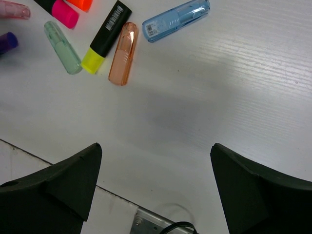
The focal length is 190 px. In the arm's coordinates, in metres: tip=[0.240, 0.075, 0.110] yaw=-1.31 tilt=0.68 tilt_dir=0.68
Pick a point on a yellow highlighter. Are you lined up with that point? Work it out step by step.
Yellow highlighter: pixel (104, 36)
Where the gripper would land, going straight down: (185, 114)
Error right in the image ~ -0.110 m
Error up in the image ~ 0.104 m
Image right, in the arm's axes = (cos(yaw), sin(yaw)) = (cos(-1.31), sin(-1.31)) = (0.258, -0.966)
Image up, in the arm's axes = (-sin(yaw), cos(yaw)) = (0.966, 0.258)
Move = error right * image right + error up * image up = -0.110 * (0.258, -0.966) + 0.104 * (0.966, 0.258) = (0.072, 0.133) m
Goal = tip + move = (0.240, 0.075) + (0.072, 0.133) = (0.312, 0.208) m
Distance to move = sqrt(0.072**2 + 0.133**2) = 0.151 m
Lined up (within 0.02 m)? 0.151 >= 0.02, so no
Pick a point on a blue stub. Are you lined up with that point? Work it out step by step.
Blue stub: pixel (176, 20)
Where the gripper would land, going straight down: (185, 114)
Error right in the image ~ -0.011 m
Error up in the image ~ 0.117 m
Image right, in the arm's axes = (cos(yaw), sin(yaw)) = (cos(-1.31), sin(-1.31)) = (0.258, -0.966)
Image up, in the arm's axes = (-sin(yaw), cos(yaw)) = (0.966, 0.258)
Move = error right * image right + error up * image up = -0.011 * (0.258, -0.966) + 0.117 * (0.966, 0.258) = (0.110, 0.041) m
Goal = tip + move = (0.240, 0.075) + (0.110, 0.041) = (0.350, 0.116) m
Distance to move = sqrt(0.110**2 + 0.041**2) = 0.117 m
Lined up (within 0.02 m)? 0.117 >= 0.02, so no
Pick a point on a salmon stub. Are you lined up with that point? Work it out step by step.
Salmon stub: pixel (123, 53)
Where the gripper would land, going straight down: (185, 114)
Error right in the image ~ -0.085 m
Error up in the image ~ 0.081 m
Image right, in the arm's axes = (cos(yaw), sin(yaw)) = (cos(-1.31), sin(-1.31)) = (0.258, -0.966)
Image up, in the arm's axes = (-sin(yaw), cos(yaw)) = (0.966, 0.258)
Move = error right * image right + error up * image up = -0.085 * (0.258, -0.966) + 0.081 * (0.966, 0.258) = (0.056, 0.103) m
Goal = tip + move = (0.240, 0.075) + (0.056, 0.103) = (0.296, 0.178) m
Distance to move = sqrt(0.056**2 + 0.103**2) = 0.117 m
Lined up (within 0.02 m)? 0.117 >= 0.02, so no
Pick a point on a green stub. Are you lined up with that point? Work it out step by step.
Green stub: pixel (63, 47)
Where the gripper would land, going straight down: (185, 114)
Error right in the image ~ -0.184 m
Error up in the image ~ 0.094 m
Image right, in the arm's axes = (cos(yaw), sin(yaw)) = (cos(-1.31), sin(-1.31)) = (0.258, -0.966)
Image up, in the arm's axes = (-sin(yaw), cos(yaw)) = (0.966, 0.258)
Move = error right * image right + error up * image up = -0.184 * (0.258, -0.966) + 0.094 * (0.966, 0.258) = (0.043, 0.202) m
Goal = tip + move = (0.240, 0.075) + (0.043, 0.202) = (0.283, 0.277) m
Distance to move = sqrt(0.043**2 + 0.202**2) = 0.207 m
Lined up (within 0.02 m)? 0.207 >= 0.02, so no
